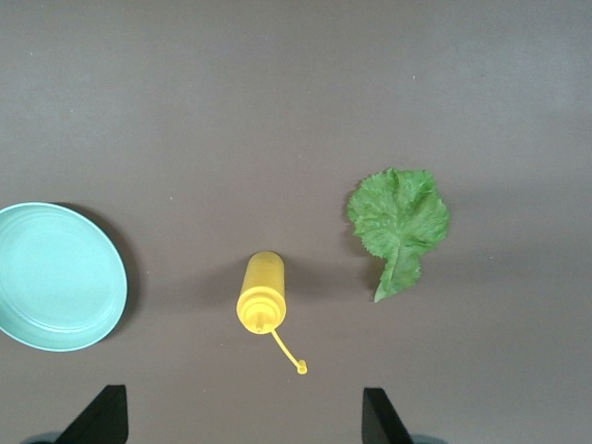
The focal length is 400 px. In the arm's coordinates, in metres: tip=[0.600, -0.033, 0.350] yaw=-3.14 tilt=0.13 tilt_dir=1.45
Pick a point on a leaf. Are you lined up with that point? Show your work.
Leaf: pixel (398, 213)
Going straight down, the gripper lands at: (268, 229)
Offset right in the picture ≈ 0.158 m
Offset up in the picture ≈ 0.022 m
Picture right, in the arm's axes = (cos(yaw), sin(yaw)) = (cos(-3.14), sin(-3.14)) = (-1.000, -0.002)
Picture up, in the arm's axes = (-sin(yaw), cos(yaw)) = (0.002, -1.000)
Move = offset right * picture right + offset up * picture up = 0.158 * (-1.000, -0.002) + 0.022 * (0.002, -1.000) = (-0.158, -0.022) m
Target = tip + move = (0.600, -0.033) + (-0.158, -0.022) = (0.442, -0.055) m
Distance to move = sqrt((-0.158)^2 + (-0.022)^2) = 0.160 m
Lined up (within 0.02 m)? 0.160 >= 0.02, so no
